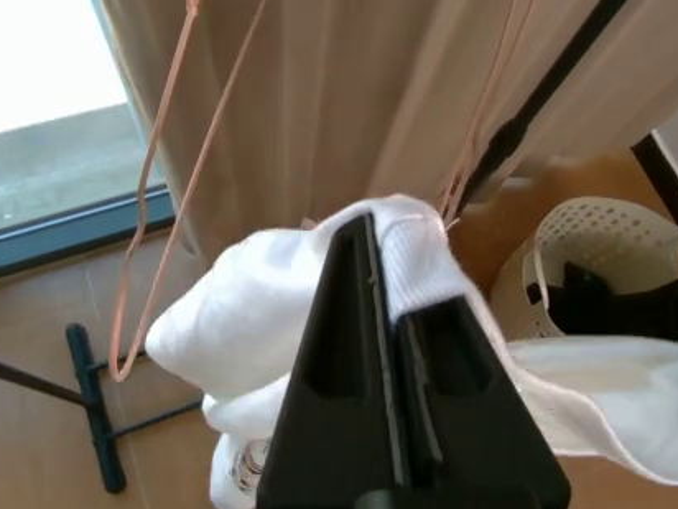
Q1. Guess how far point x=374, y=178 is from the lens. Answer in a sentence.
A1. In camera coordinates, point x=374, y=178 has a depth of 1.136 m.

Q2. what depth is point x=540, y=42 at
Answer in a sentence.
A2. From the lens, point x=540, y=42 is about 0.900 m away.

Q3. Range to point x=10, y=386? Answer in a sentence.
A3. The picture puts point x=10, y=386 at a depth of 1.200 m.

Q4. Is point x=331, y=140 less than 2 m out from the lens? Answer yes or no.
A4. Yes

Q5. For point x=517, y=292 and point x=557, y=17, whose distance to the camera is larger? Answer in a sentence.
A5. When point x=517, y=292 and point x=557, y=17 are compared by camera distance, the farther is point x=517, y=292.

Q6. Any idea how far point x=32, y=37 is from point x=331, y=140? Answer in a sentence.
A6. distance from point x=32, y=37 to point x=331, y=140 is roughly 0.524 m

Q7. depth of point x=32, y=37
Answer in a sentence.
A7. The z-distance from the camera to point x=32, y=37 is 0.840 m.

